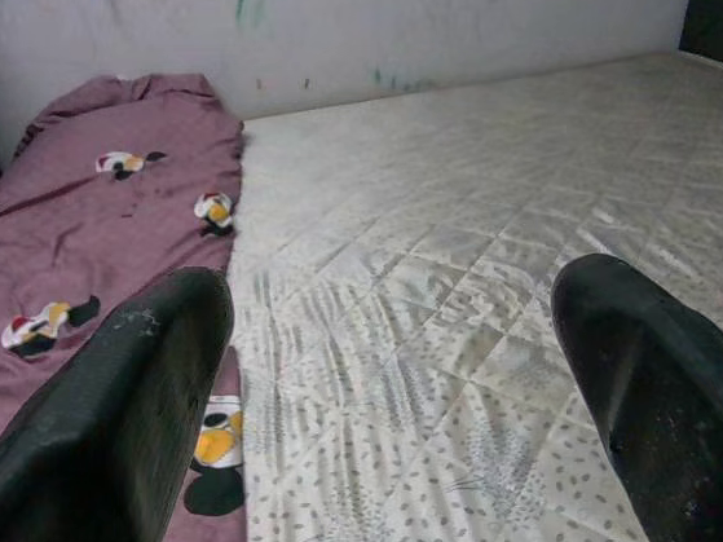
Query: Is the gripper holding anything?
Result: No, there is nothing held between the gripper's fingers.
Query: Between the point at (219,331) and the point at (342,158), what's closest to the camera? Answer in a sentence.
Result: The closer one is the point at (219,331).
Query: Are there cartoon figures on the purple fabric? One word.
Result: Yes
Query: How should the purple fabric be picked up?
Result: Pinch a loose fold or edge of it and lift gently, without catching the bedding underneath.
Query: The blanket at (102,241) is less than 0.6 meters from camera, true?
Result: no
